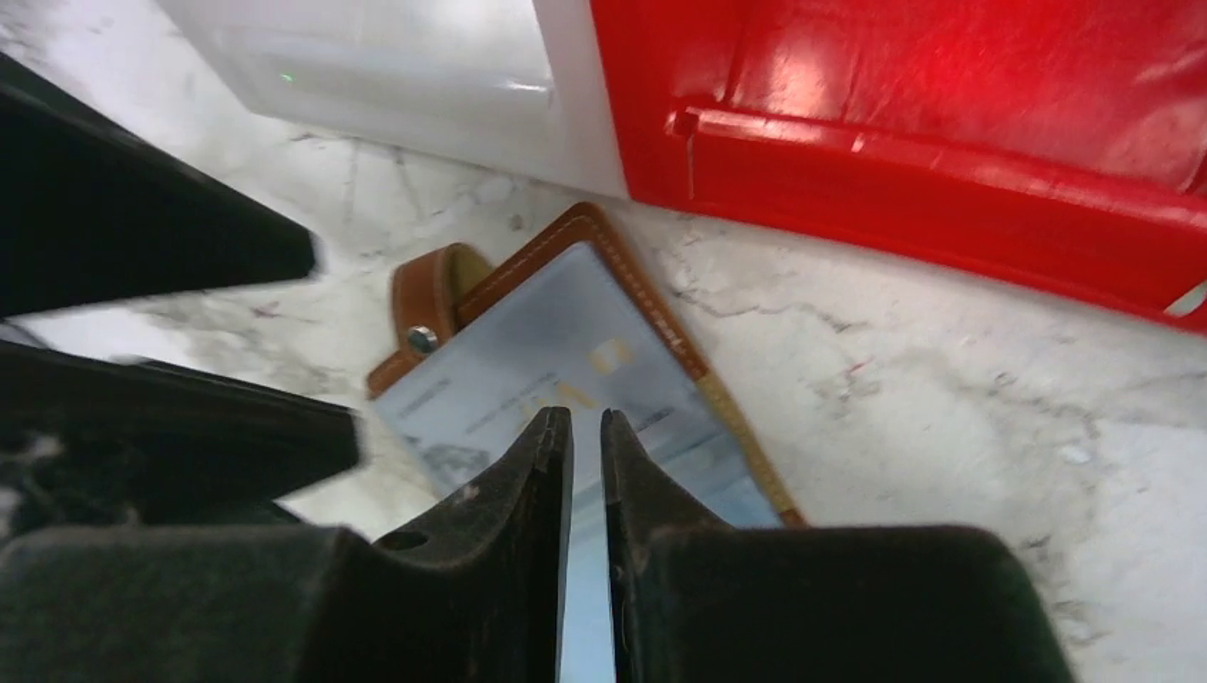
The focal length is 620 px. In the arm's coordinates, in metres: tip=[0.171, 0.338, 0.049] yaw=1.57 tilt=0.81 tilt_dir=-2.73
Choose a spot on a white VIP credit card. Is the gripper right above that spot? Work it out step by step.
White VIP credit card: at (564, 347)
Where the gripper would land: (626, 398)
Offset right in the picture ≈ -0.018 m
Offset up in the picture ≈ 0.014 m
Picture right, in the arm's axes = (cos(yaw), sin(yaw)) = (cos(1.57), sin(1.57)) = (0.001, 1.000)
Picture up, in the arm's axes = (-sin(yaw), cos(yaw)) = (-1.000, 0.001)
Move = offset right × picture right + offset up × picture up = -0.018 × (0.001, 1.000) + 0.014 × (-1.000, 0.001) = (-0.014, -0.018) m
Target = tip + move = (0.171, 0.338) + (-0.014, -0.018) = (0.157, 0.320) m
Distance to move = √((-0.014)² + (-0.018)²) = 0.023 m
Lined up (within 0.02 m)? 0.023 ≥ 0.02, so no
